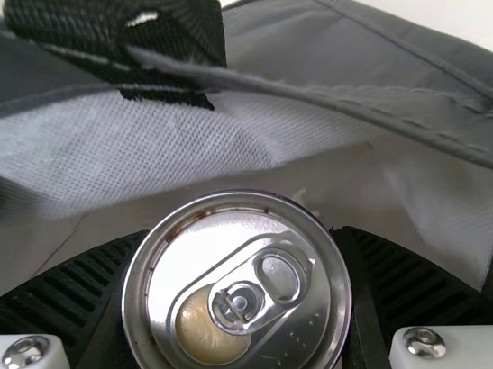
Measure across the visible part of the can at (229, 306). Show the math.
Real size ~ 5.3 cm
Opposite edges: (127, 334), (347, 275)
Size in the image = sqrt((347 - 127)**2 + (334 - 275)**2) = 228 px
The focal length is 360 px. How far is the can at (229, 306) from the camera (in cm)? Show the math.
Depth = focal length * real size / size in the image = 360 * 5.3 / 228 = 8.4 cm
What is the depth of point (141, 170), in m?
0.111
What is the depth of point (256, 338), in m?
0.083
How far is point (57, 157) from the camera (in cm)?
10.6
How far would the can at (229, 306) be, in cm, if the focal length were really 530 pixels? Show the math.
Depth = focal length * real size / size in the image = 530 * 5.3 / 228 = 12.3 cm
